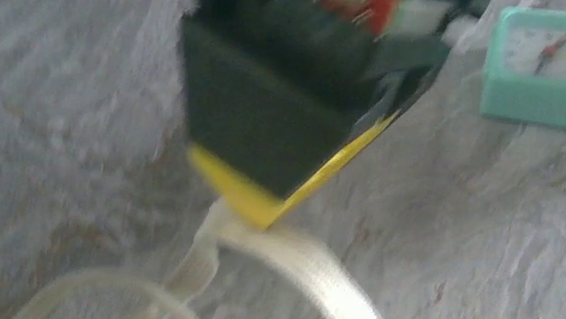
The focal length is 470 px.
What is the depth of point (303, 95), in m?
0.122
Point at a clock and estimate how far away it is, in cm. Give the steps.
Pixel: (546, 74)
Edges: (539, 123), (555, 11)
Size in the image = sqrt((555 - 539)^2 + (123 - 11)^2) = 113 px
Physical size ≈ 6.6 cm
Distance from the camera = focal length * physical size / size in the image = 470 * 6.6 / 113 = 27.5 cm
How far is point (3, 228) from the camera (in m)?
0.280
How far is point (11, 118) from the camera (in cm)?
32.1
